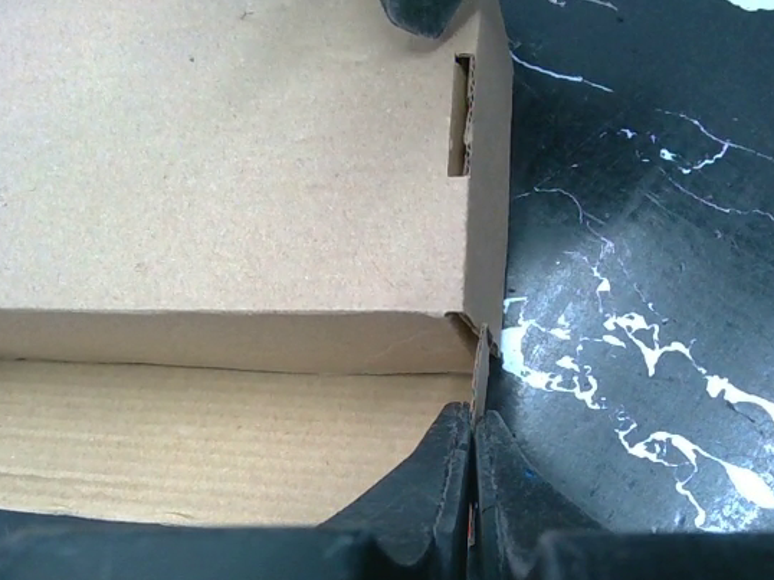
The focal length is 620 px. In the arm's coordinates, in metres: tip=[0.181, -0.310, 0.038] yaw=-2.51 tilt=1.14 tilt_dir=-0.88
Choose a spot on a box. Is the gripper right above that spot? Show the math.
Box: pixel (199, 176)
Where the gripper would land: (484, 434)
Gap right in the image ≈ -0.059 m
Gap up in the image ≈ 0.053 m
Image right, in the arm's axes = (cos(yaw), sin(yaw)) = (cos(-2.51), sin(-2.51)) = (-0.807, -0.590)
Image up, in the arm's axes = (-sin(yaw), cos(yaw)) = (0.590, -0.807)
Move = gap right · image right + gap up · image up = -0.059 · (-0.807, -0.590) + 0.053 · (0.590, -0.807) = (0.079, -0.008) m
Target = tip + move = (0.181, -0.310) + (0.079, -0.008) = (0.260, -0.318) m
Length of the move = √(0.079² + (-0.008)²) = 0.079 m
Lined up (within 0.02 m)? 0.079 ≥ 0.02, so no
